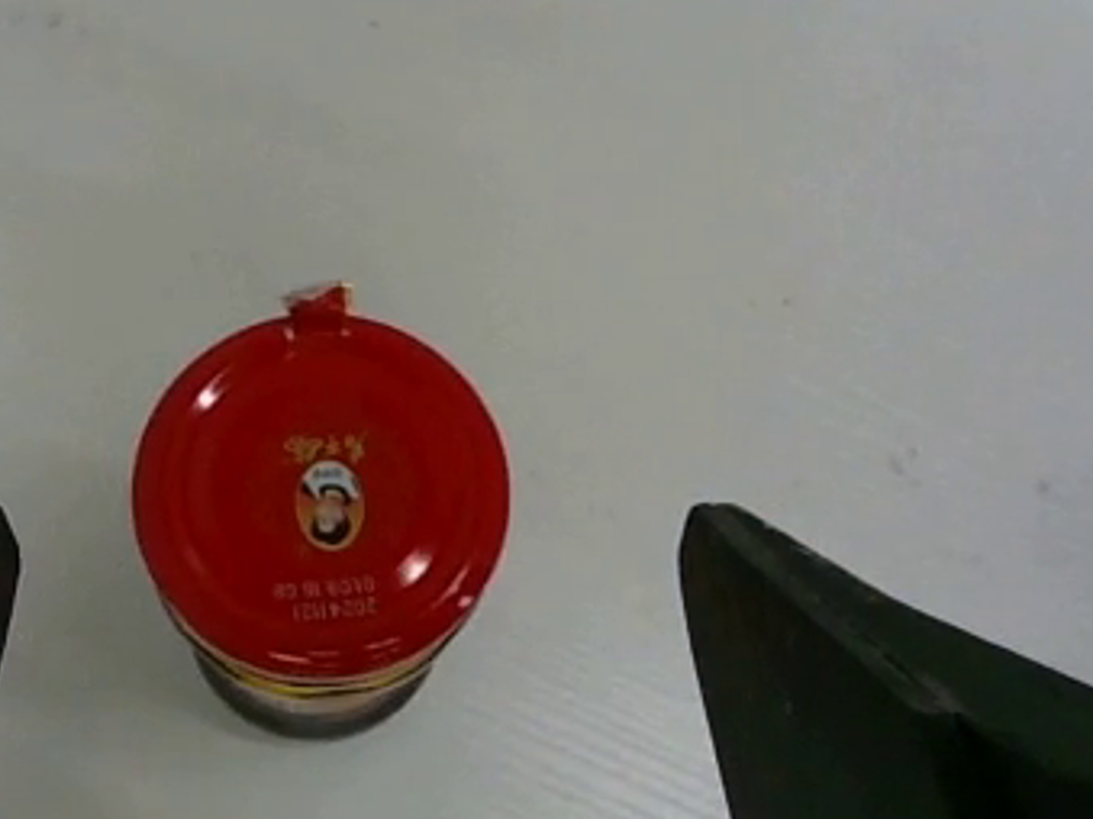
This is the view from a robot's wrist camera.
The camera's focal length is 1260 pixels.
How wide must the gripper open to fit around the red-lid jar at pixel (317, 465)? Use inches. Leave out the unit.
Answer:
2.6
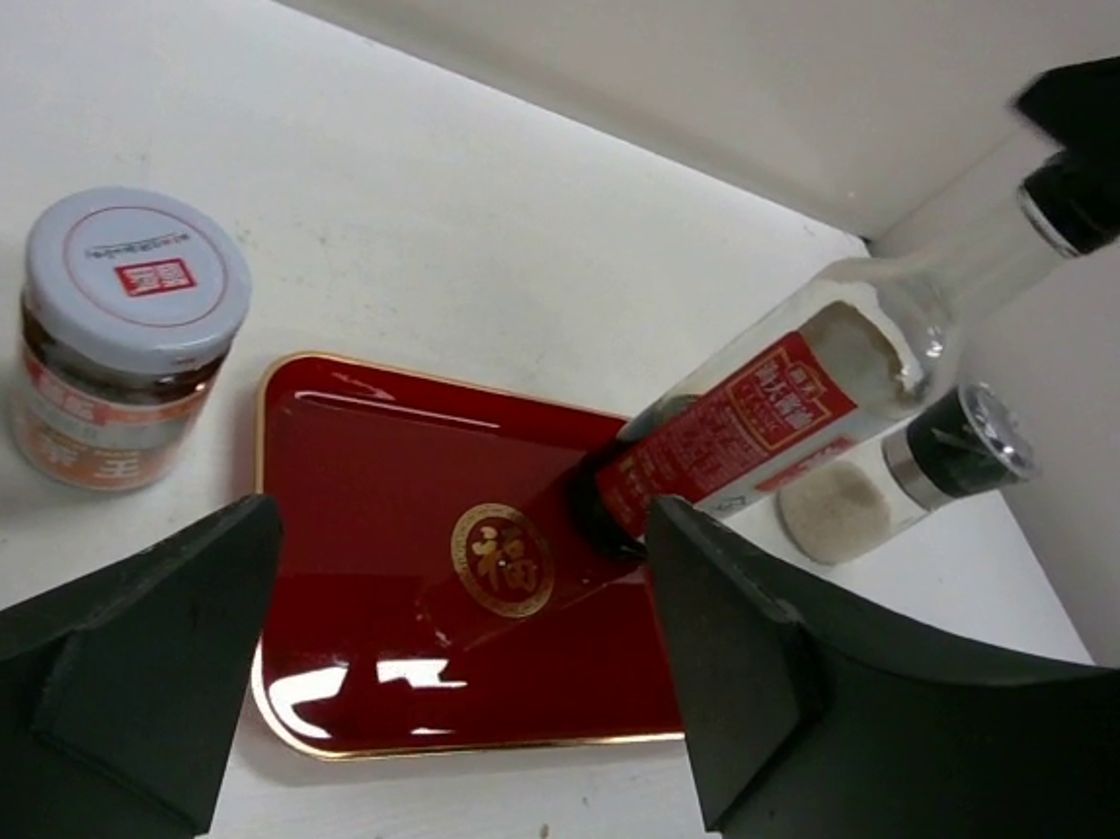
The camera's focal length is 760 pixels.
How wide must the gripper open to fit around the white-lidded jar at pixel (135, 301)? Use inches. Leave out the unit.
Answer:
2.2
